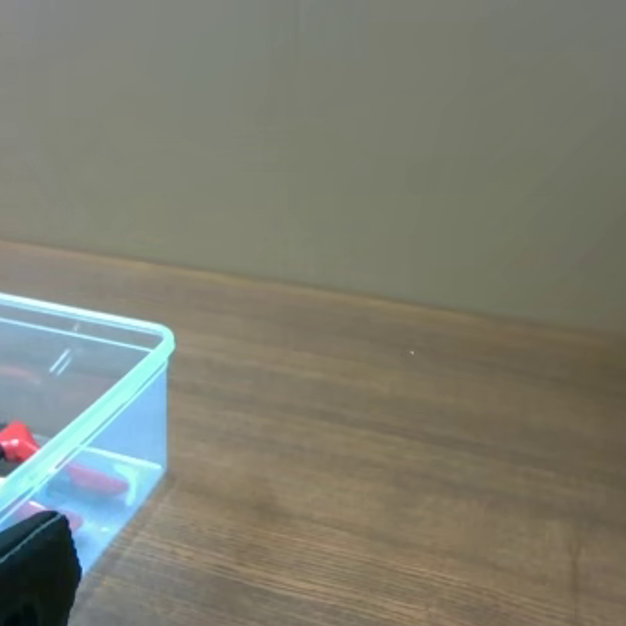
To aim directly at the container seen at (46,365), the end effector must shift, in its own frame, down.
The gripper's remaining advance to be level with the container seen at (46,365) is 0.254 metres.
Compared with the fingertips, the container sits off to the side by 0.201 metres to the left.
